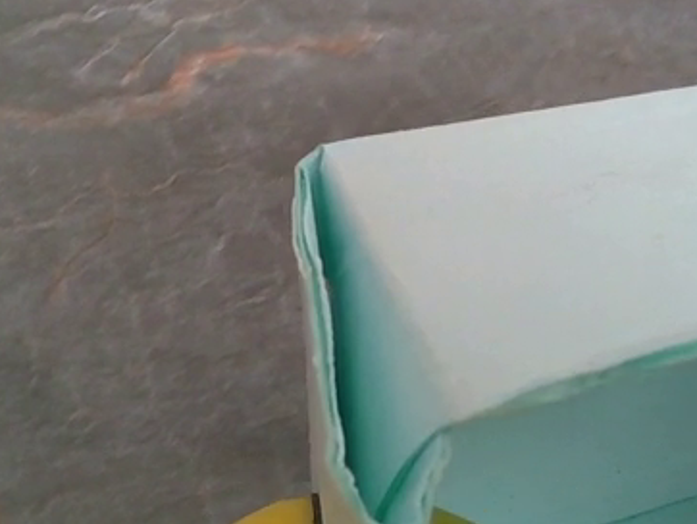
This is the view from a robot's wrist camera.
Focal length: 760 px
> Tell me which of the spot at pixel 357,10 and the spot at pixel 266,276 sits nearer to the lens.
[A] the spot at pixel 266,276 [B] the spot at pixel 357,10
A
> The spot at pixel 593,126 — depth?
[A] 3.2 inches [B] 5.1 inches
A
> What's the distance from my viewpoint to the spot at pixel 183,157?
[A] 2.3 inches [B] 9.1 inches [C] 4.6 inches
B
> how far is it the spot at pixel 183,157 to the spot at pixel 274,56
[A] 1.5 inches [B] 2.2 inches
B
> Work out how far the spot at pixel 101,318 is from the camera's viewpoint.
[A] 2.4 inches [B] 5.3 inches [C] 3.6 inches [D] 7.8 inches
D
